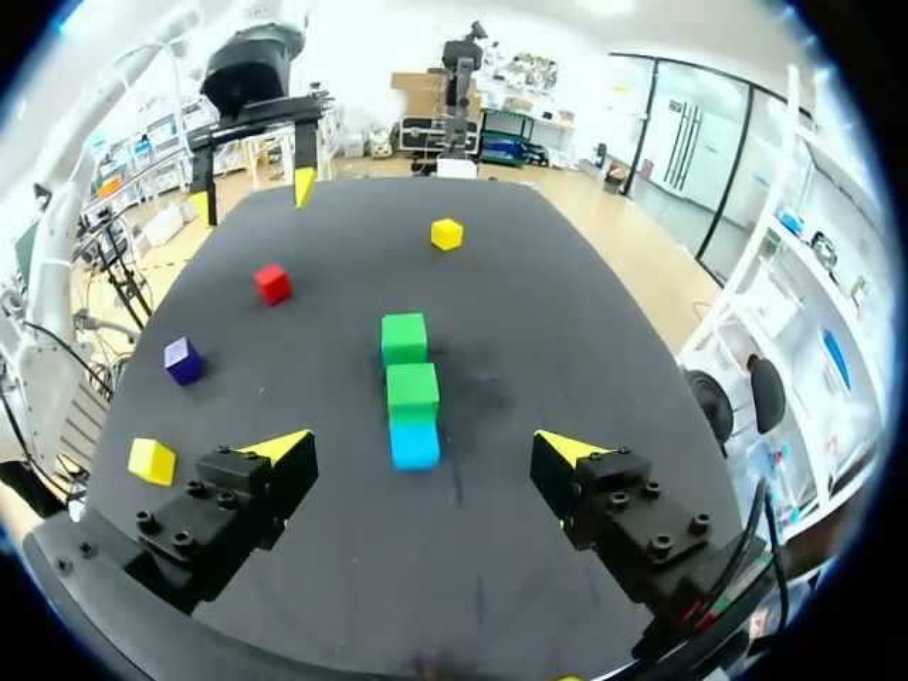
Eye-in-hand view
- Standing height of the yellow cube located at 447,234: 2.9 cm
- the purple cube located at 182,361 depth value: 20.4 cm
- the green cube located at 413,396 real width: 3.0 cm
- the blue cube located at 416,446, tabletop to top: 3.0 cm
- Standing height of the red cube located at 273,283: 2.9 cm
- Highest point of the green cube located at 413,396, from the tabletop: 5.9 cm
